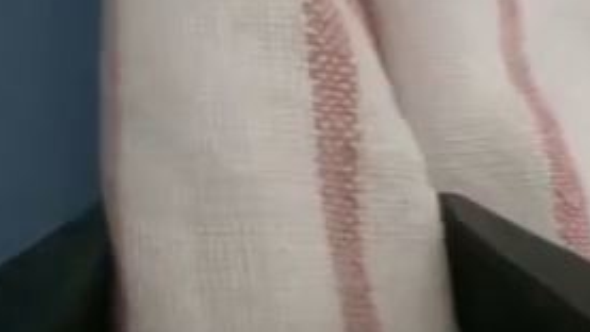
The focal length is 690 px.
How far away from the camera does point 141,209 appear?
0.087 metres

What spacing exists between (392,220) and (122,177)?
37mm

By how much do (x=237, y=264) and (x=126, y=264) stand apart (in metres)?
0.014

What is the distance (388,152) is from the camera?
99 mm

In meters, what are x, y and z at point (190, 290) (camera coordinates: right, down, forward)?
(-0.013, 0.015, 0.085)

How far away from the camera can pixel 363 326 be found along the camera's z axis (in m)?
0.092

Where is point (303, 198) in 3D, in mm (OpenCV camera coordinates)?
(1, 4, 92)

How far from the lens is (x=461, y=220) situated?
0.322 ft

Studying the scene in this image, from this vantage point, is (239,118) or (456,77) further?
(456,77)

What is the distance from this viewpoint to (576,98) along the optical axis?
141 millimetres

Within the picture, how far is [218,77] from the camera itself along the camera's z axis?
0.299 ft

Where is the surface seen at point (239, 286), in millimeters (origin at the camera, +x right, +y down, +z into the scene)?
(-7, 15, 86)

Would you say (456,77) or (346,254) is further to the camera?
(456,77)

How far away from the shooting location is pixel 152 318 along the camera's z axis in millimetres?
84

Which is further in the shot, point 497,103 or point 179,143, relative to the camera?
point 497,103

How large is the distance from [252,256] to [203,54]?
27 millimetres

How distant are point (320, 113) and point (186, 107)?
0.019 m

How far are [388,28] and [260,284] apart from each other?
64 mm

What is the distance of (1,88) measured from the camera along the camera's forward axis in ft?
0.364

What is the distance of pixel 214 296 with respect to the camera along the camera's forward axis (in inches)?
3.37
